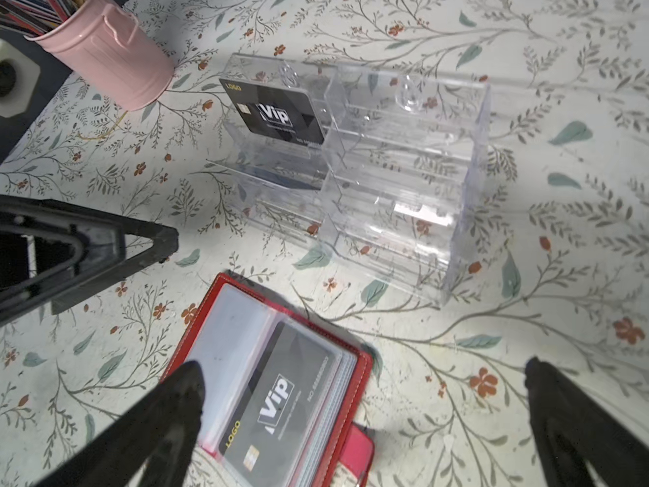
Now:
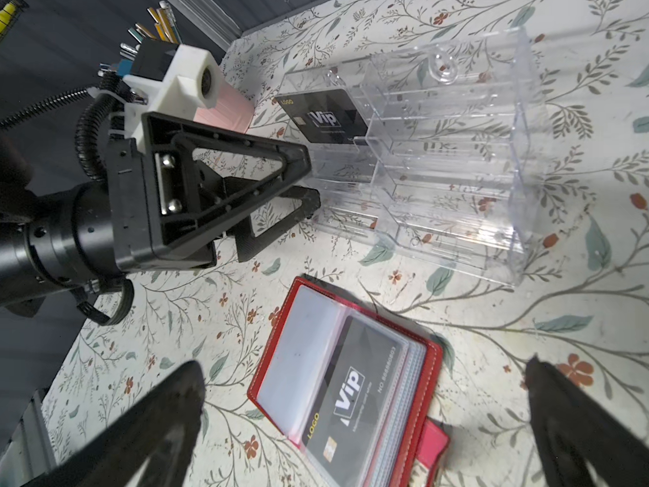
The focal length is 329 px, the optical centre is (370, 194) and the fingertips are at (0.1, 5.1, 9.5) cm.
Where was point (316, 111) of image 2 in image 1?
[267, 105]
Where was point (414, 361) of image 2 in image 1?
[345, 370]
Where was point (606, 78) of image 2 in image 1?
[532, 131]
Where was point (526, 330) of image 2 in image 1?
[447, 345]
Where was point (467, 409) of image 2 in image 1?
[390, 415]
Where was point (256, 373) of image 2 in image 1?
[164, 376]
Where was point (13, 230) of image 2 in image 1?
out of view
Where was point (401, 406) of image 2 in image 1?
[330, 414]
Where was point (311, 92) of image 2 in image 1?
[266, 86]
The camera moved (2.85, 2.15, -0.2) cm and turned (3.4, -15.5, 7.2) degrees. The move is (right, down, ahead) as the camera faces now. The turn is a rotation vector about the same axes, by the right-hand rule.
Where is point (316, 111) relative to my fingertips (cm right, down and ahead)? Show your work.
In image 1: (267, 105)
Lens distortion: small
Without the rotation = (267, 105) rotated by (-3.4, 15.5, -7.2) degrees = (351, 137)
Parallax in x = 351 − 316 = 35 px
Pixels from centre = 351 − 370 = -19 px
Depth = (focal length × move right − pixels from centre × move ahead) / parallax = (329 × 2.85 − (-19) × (-0.2)) / 35 = (937.65 − 3.8) / 35 = 933.85 / 35 = 26.7 cm
Right of the camera ≈ -4.3 cm
Down from the camera ≈ -6.3 cm
Offset = (right, down, depth) − fingertips = (-4.3, -6.3, 26.7) − (0.1, 5.1, 9.5) = (-4.4, -11.4, 17.2) cm
Between the fingers? no
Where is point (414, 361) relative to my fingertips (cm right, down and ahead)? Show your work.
In image 1: (345, 370)
Lens distortion: small
Without the rotation = (345, 370) rotated by (-3.4, 15.5, -7.2) degrees = (461, 397)
Parallax in x = 461 − 414 = 47 px
Pixels from centre = 461 − 370 = 91 px
Depth = (focal length × move right − pixels from centre × move ahead) / parallax = (329 × 2.85 − 91 × (-0.2)) / 47 = (937.65 − (-18.2)) / 47 = 955.85 / 47 = 20.3 cm
Right of the camera ≈ 2.7 cm
Down from the camera ≈ 9.6 cm
Offset = (right, down, depth) − fingertips = (2.7, 9.6, 20.3) − (0.1, 5.1, 9.5) = (2.6, 4.5, 10.8) cm
Between the fingers? no
